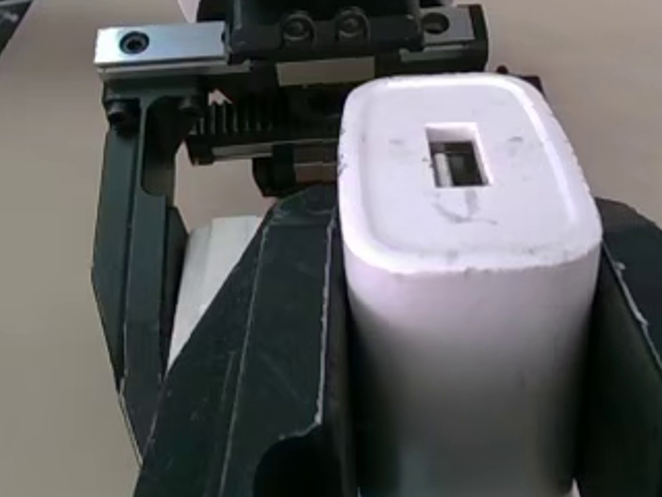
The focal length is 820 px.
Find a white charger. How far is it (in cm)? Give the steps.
Position in the image: (468, 220)
Endpoints: (359, 348), (585, 339)
Size in the image = sqrt((585 - 359)**2 + (348 - 339)**2) = 226 px
Real size ~ 2.0 cm
Depth = focal length * real size / size in the image = 820 * 2.0 / 226 = 7.3 cm
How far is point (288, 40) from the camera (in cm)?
14.7
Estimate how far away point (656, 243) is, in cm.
7.7
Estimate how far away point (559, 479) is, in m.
0.08
